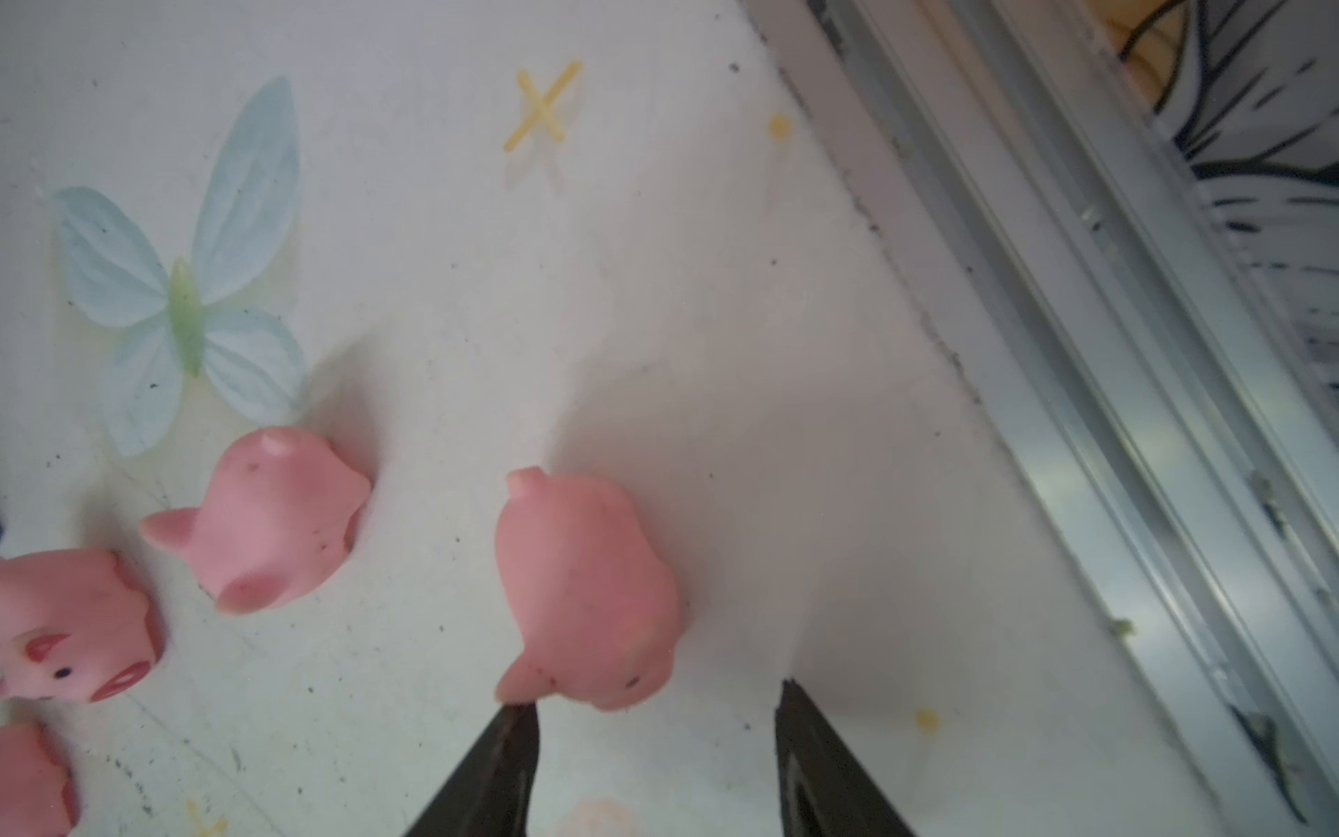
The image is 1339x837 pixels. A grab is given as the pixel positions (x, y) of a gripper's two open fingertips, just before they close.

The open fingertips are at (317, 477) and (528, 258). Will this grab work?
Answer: No

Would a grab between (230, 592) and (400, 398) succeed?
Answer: Yes

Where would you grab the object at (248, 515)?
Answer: [[259, 425], [372, 603]]

